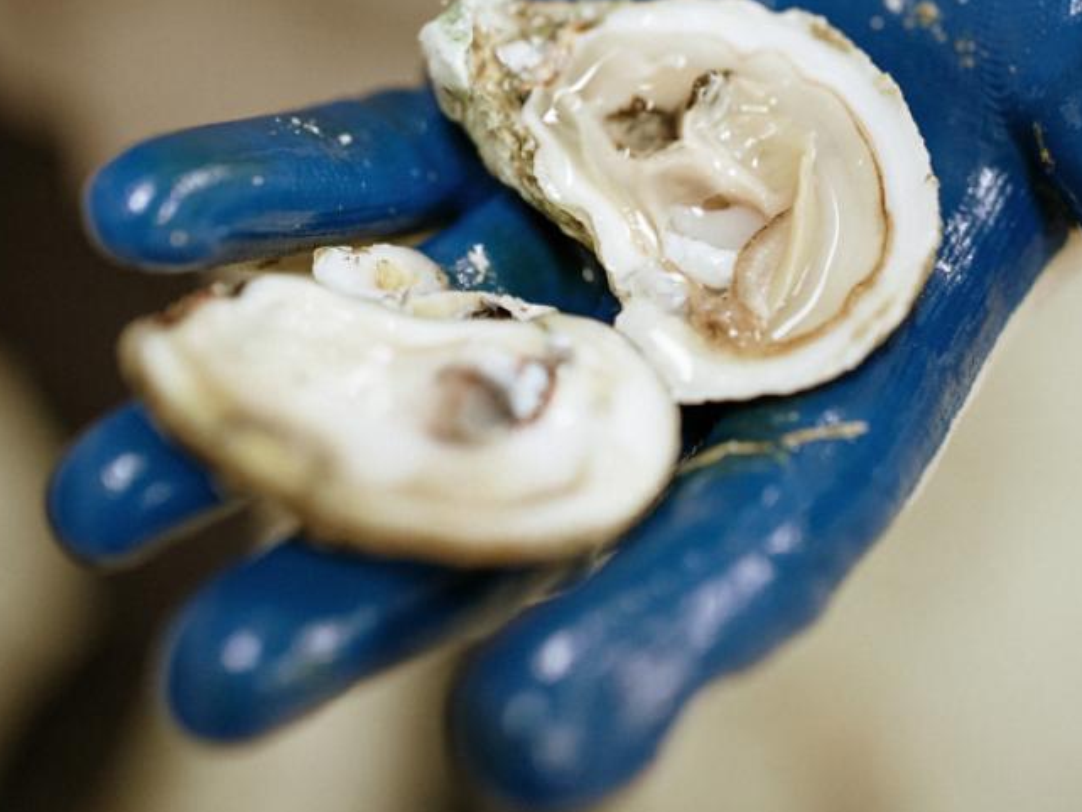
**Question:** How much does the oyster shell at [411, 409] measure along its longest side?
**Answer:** About 0.072 m.

